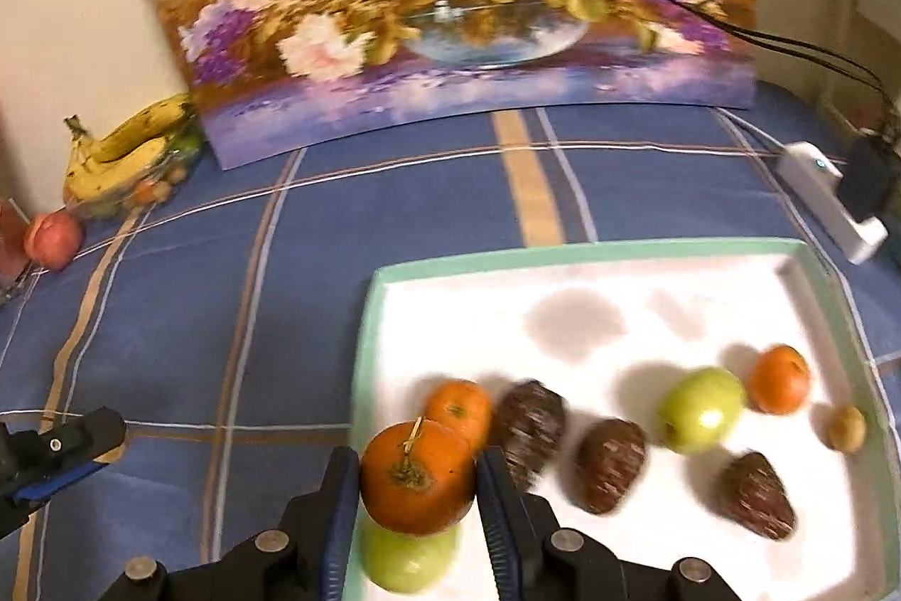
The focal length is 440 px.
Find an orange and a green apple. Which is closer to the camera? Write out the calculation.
Orange: pixel (460, 405), depth ≈ 19.9 cm
Green apple: pixel (705, 405), depth ≈ 16.3 cm
Depths: 16.3 < 19.9
Answer: green apple
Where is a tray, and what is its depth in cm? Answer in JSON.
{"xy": [606, 322], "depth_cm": 23.4}
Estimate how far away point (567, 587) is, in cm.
7.4
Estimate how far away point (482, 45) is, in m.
0.318
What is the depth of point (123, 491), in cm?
24.5
